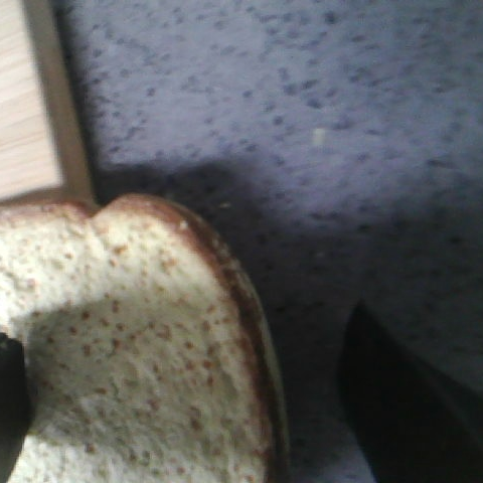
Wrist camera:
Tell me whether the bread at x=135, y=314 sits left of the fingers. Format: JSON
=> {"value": true}
